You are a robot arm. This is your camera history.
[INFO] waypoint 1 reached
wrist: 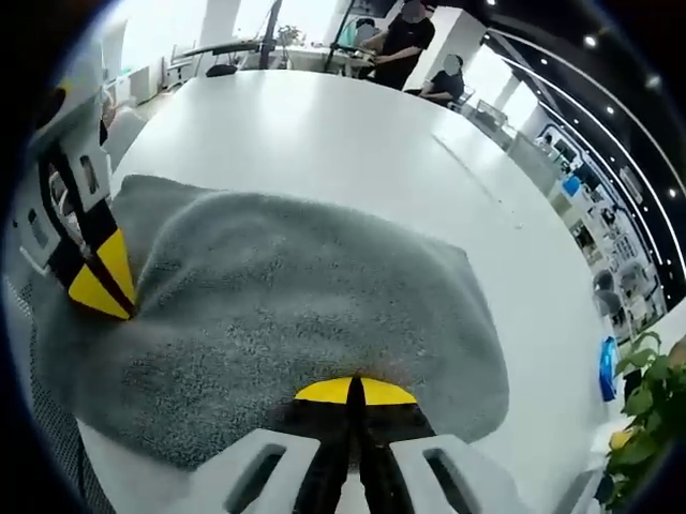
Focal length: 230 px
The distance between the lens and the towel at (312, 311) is 4.9 inches.
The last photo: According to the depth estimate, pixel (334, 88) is 17.4 inches from the camera.
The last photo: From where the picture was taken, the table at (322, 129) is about 10.6 inches away.
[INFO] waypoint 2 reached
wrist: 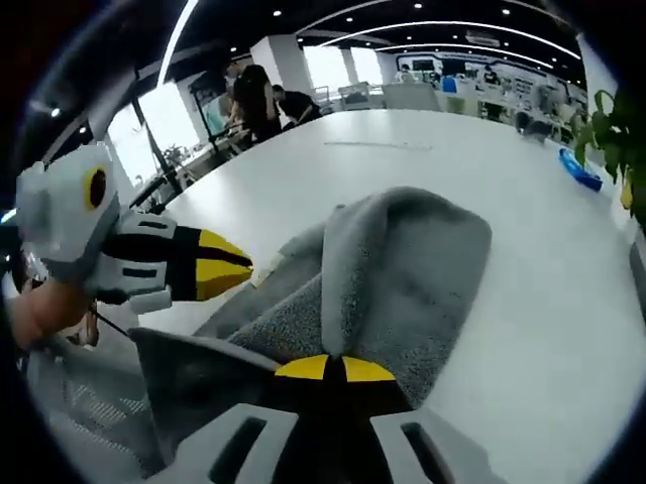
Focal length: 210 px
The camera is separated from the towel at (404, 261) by 6.1 inches.
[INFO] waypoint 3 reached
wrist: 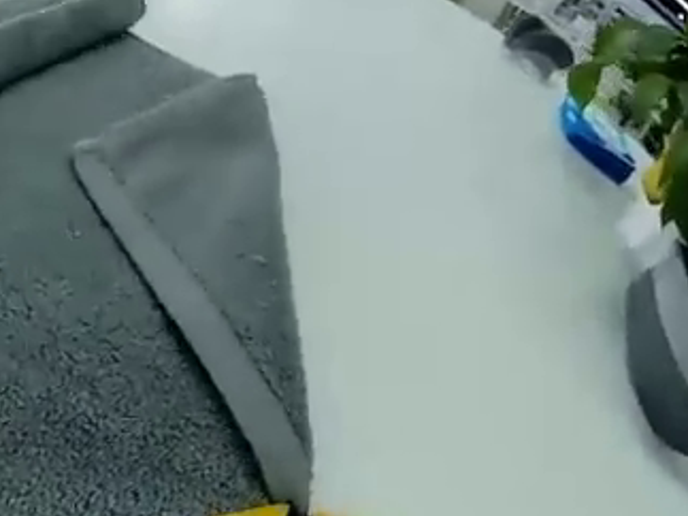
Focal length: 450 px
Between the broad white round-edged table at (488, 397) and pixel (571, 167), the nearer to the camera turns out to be the broad white round-edged table at (488, 397).
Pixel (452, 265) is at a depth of 8.7 inches.
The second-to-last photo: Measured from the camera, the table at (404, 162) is 13.3 inches away.
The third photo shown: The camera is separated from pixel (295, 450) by 4.5 inches.
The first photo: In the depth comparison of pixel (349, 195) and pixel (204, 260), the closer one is pixel (204, 260).
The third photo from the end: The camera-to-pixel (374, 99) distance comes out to 18.6 inches.
